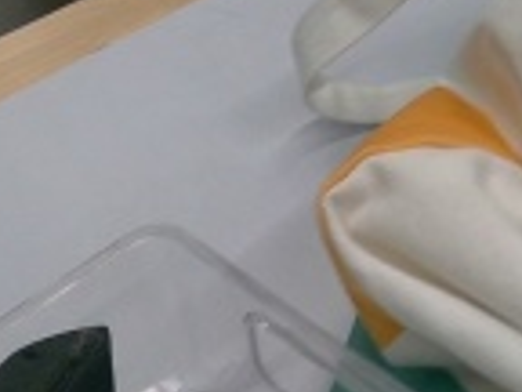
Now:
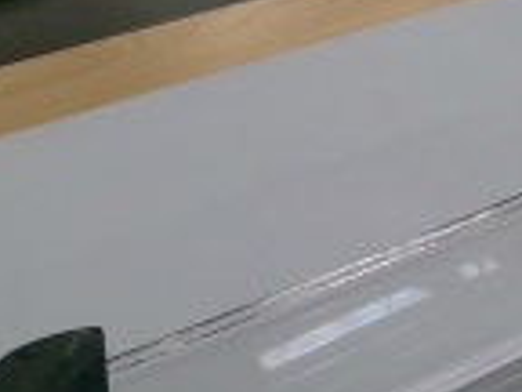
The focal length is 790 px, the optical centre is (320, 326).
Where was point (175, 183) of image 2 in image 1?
out of view
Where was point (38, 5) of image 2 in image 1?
out of view
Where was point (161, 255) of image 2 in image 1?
out of view
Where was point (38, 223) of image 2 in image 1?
out of view
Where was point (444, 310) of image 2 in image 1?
out of view
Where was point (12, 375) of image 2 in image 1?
on the gripper
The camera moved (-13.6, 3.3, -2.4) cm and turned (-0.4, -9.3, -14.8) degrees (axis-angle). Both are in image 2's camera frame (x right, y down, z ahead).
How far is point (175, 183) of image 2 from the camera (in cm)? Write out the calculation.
In image 1: out of view, so can't triangulate
Estimated depth ≈ 33.6 cm
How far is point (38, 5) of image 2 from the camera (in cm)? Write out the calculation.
In image 1: out of view, so can't triangulate
Estimated depth ≈ 164.7 cm
